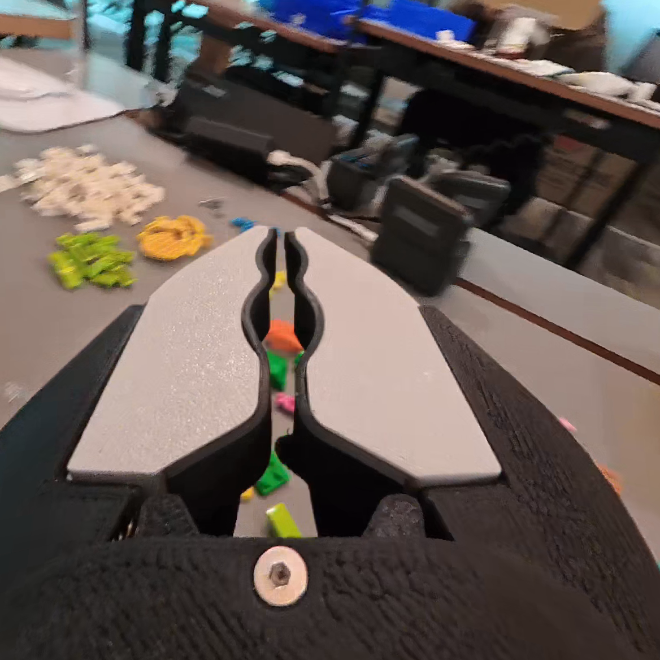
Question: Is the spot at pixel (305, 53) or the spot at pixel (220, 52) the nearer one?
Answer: spot at pixel (305, 53)

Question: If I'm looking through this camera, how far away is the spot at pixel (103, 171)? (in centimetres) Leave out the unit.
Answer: 39

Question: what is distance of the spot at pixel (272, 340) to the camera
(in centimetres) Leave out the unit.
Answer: 29

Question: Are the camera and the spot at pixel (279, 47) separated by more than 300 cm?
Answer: No

